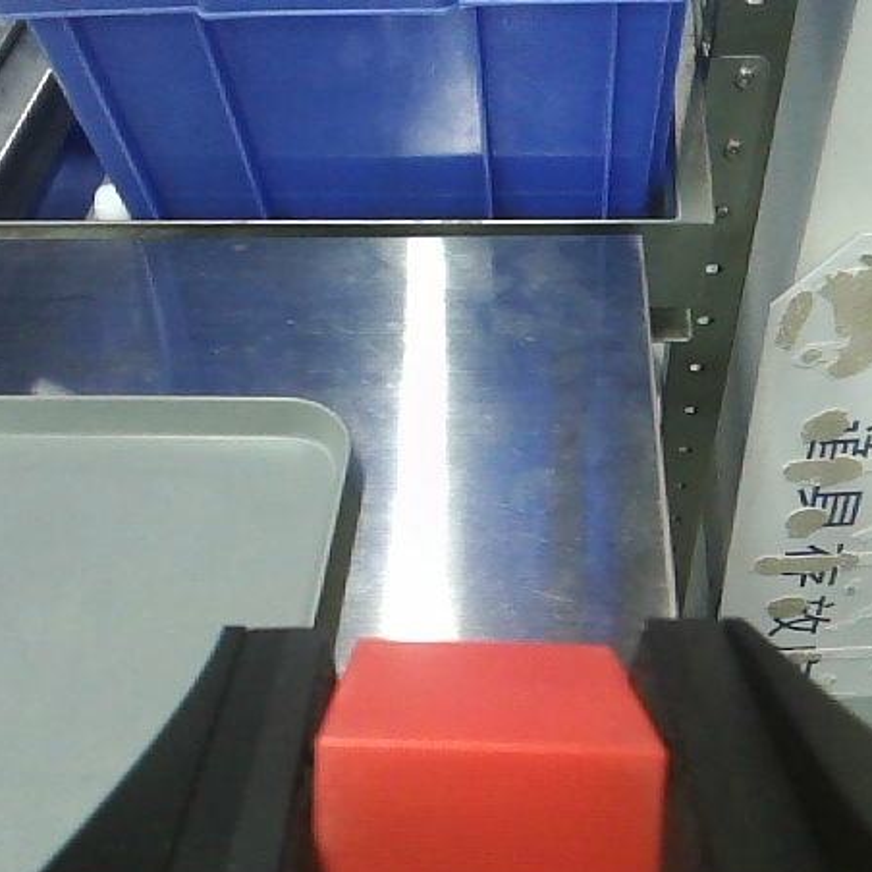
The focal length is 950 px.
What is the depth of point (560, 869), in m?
0.088
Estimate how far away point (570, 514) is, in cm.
36.9
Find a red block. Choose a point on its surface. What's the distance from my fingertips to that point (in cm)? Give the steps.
Where the fingertips would meet: at (484, 666), depth ≈ 12.0 cm
Red block: at (487, 774), depth ≈ 8.5 cm
Forward = object depth − fingertip depth = 8.5 − 12.0 = -3.5 cm
Right of the fingertips ≈ 0.0 cm
Down from the fingertips ≈ 0.1 cm
Straight-line distance = √(forward² + right² + down²) = √((-3.5)² + 0.0² + 0.1²) = 3.5 cm
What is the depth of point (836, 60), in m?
0.681
